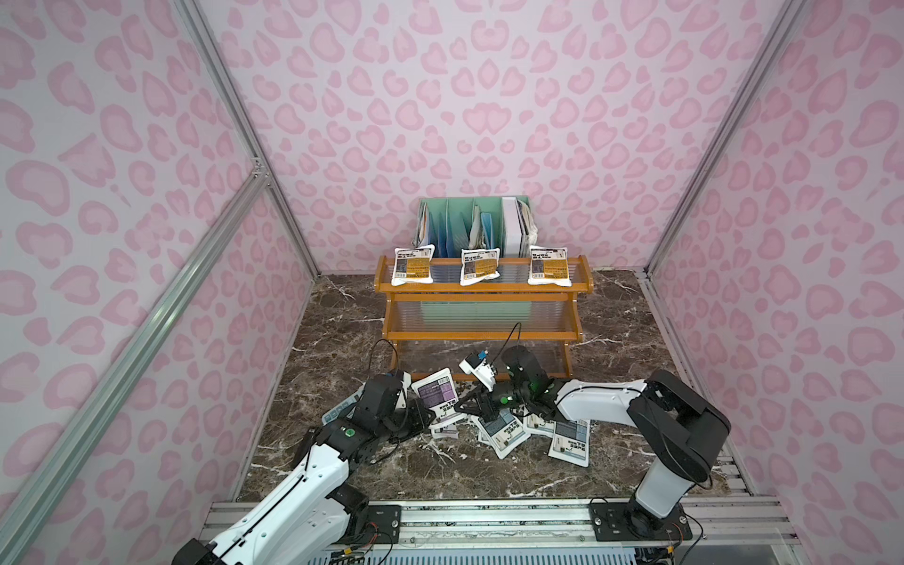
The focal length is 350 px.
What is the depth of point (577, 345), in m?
1.042
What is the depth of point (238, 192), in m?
0.872
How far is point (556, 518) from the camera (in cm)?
76.9
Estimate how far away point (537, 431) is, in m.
0.870
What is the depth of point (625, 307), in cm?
113.8
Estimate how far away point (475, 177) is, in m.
1.019
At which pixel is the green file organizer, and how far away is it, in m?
(508, 224), 0.976 m
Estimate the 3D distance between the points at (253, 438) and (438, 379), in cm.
52.7
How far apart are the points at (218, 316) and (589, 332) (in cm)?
98.7
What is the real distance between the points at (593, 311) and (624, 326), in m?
0.101
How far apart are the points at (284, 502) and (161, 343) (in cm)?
37.5
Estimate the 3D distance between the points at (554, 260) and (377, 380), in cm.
47.3
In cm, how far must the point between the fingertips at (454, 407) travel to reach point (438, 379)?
7.4
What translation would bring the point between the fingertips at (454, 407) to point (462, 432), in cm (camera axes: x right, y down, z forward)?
1.8, 8.3, 6.2
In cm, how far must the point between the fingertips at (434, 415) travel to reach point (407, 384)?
10.6
